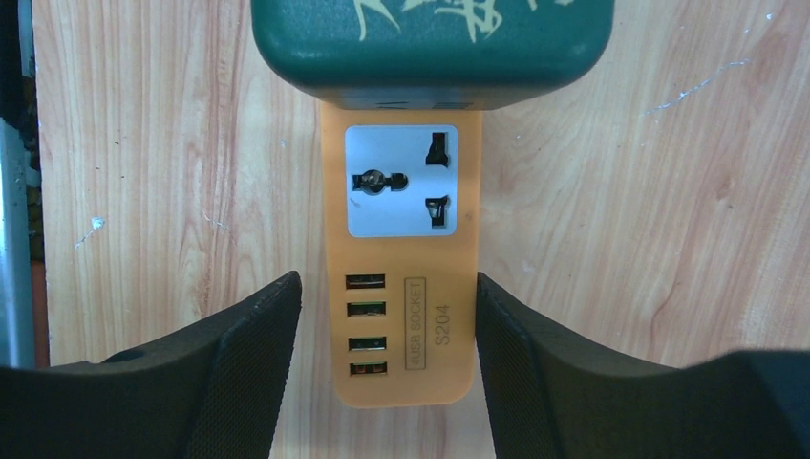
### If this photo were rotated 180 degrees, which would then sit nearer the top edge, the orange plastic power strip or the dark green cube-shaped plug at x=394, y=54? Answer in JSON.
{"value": "the orange plastic power strip"}

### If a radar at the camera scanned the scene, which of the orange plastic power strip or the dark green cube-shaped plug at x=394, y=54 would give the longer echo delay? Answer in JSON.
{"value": "the orange plastic power strip"}

